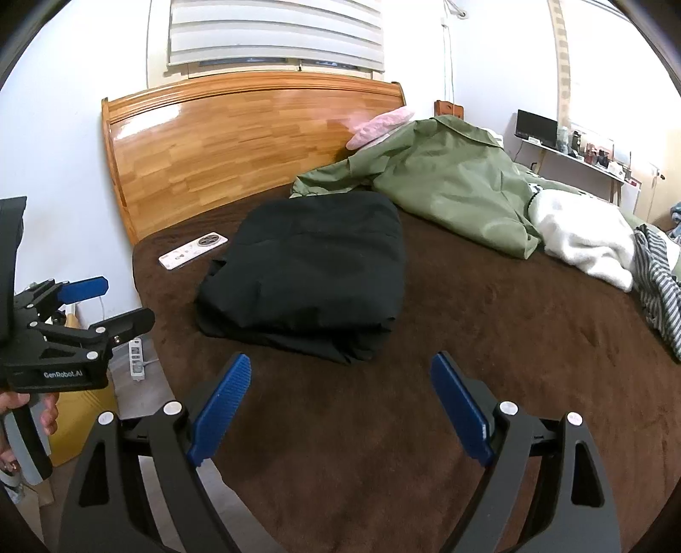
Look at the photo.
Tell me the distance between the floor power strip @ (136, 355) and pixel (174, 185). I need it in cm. Approximately 63.9 cm.
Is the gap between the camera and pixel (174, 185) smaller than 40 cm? No
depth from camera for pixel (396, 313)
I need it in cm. It's about 25.1 cm away.
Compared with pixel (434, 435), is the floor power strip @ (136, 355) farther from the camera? Yes
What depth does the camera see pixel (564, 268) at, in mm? 470 mm.
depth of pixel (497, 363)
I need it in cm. Looks like 28.7 cm.
